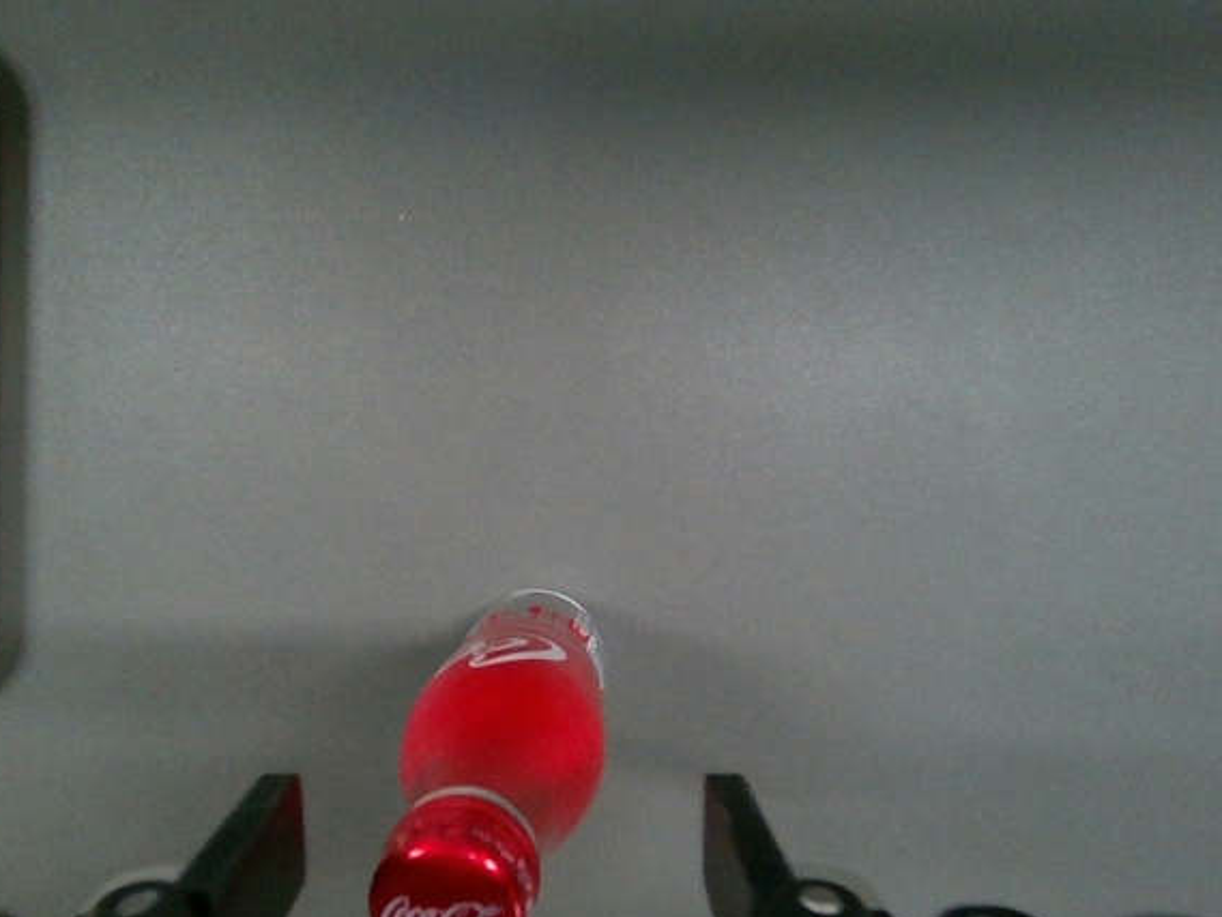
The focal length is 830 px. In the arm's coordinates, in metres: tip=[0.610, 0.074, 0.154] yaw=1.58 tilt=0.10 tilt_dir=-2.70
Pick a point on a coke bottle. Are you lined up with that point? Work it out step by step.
Coke bottle: pixel (492, 795)
Going straight down, the gripper lands at: (492, 800)
Gap right in the picture ≈ 0.001 m
Gap up in the picture ≈ 0.005 m
Picture right, in the arm's axes = (cos(yaw), sin(yaw)) = (cos(1.58), sin(1.58)) = (-0.009, 1.000)
Picture up, in the arm's axes = (-sin(yaw), cos(yaw)) = (-1.000, -0.009)
Move = gap right × picture right + gap up × picture up = 0.001 × (-0.009, 1.000) + 0.005 × (-1.000, -0.009) = (-0.005, 0.001) m
New position = tip + move = (0.610, 0.074) + (-0.005, 0.001) = (0.605, 0.075) m
Distance to move = √((-0.005)² + 0.001²) = 0.005 m
Lined up (within 0.02 m)? 0.005 < 0.02, so yes
